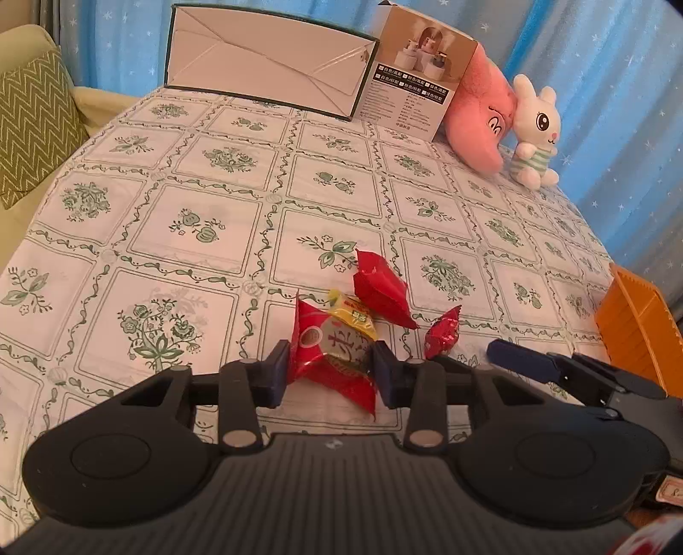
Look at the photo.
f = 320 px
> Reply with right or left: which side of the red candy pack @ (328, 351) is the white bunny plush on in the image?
right
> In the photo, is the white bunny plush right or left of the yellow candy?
right
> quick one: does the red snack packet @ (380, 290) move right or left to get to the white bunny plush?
right
